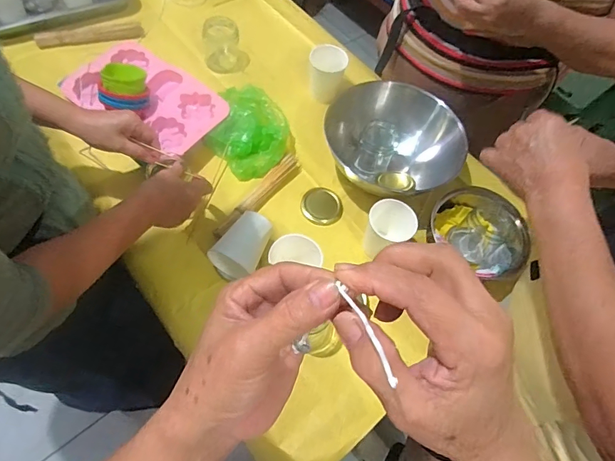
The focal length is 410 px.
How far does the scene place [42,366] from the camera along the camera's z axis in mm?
593

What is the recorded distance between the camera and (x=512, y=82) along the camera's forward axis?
2.322ft

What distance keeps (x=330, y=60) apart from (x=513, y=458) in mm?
697

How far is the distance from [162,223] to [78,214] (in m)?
0.109

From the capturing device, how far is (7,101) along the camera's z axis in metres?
0.365

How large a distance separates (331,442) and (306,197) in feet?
1.228

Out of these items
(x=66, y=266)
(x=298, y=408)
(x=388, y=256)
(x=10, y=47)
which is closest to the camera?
(x=388, y=256)

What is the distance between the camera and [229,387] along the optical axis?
21.2cm

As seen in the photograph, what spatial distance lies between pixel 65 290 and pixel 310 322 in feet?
0.960

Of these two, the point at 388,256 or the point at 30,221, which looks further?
the point at 30,221

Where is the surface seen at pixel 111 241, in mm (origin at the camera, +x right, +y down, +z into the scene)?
(-214, 13, 450)

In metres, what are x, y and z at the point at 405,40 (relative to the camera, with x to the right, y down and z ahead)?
(0.171, -0.331, 0.734)

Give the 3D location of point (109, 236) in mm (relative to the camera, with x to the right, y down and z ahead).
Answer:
(-216, 7, 448)

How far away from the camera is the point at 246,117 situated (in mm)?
721

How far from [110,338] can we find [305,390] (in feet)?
1.121

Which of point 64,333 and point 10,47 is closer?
point 64,333

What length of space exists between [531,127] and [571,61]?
27.8cm

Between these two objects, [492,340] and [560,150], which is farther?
[560,150]

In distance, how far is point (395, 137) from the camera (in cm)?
71.4

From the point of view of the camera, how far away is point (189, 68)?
0.807 metres

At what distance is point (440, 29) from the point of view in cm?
68.9

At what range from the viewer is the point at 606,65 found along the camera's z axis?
0.610 metres

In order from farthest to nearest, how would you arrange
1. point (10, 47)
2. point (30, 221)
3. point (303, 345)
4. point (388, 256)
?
point (10, 47) → point (30, 221) → point (303, 345) → point (388, 256)
